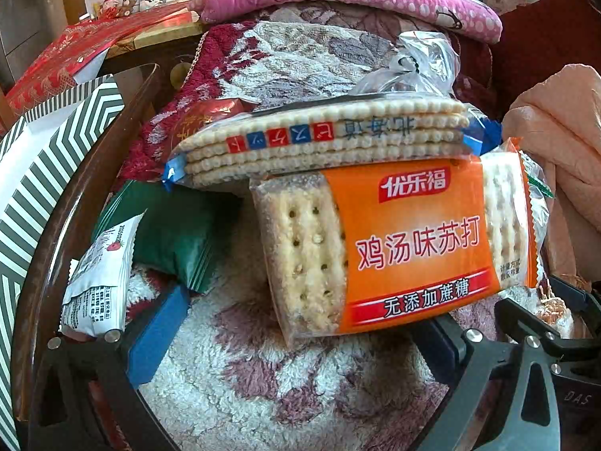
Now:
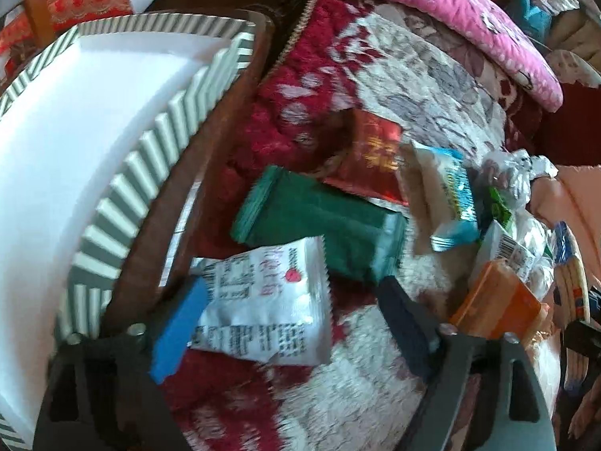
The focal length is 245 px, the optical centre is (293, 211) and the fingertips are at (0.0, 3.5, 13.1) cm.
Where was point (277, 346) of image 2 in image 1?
[89, 310]
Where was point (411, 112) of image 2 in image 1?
[284, 89]
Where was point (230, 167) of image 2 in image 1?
[110, 192]
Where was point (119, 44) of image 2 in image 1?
[51, 123]
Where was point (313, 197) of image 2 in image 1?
[145, 194]
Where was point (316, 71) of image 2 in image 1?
[191, 92]
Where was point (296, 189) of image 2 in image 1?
[132, 193]
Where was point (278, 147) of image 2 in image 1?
[138, 166]
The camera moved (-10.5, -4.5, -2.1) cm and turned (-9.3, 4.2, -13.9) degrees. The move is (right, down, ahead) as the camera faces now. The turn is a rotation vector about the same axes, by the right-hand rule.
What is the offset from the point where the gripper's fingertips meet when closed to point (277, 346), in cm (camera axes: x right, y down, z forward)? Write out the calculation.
Match in image 1: (89, 310)
Lens distortion: too large to triangulate
Depth by eye ≈ 9.6 cm
Right of the camera ≈ -0.7 cm
Down from the camera ≈ 5.9 cm
From the fingertips = (right, down, depth) - fingertips = (-0.7, 5.9, 9.6) - (0.0, 3.5, 13.1) = (-0.7, 2.4, -3.5) cm
Between the fingers? maybe
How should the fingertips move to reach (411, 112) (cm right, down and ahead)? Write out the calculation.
Match in image 1: (284, 89)
Lens distortion: too large to triangulate
Depth by eye ≈ 19.9 cm
Right of the camera ≈ 11.2 cm
Down from the camera ≈ -9.4 cm
From the fingertips = (right, down, depth) - fingertips = (11.2, -9.4, 19.9) - (0.0, 3.5, 13.1) = (11.2, -12.9, 6.8) cm
Between the fingers? no
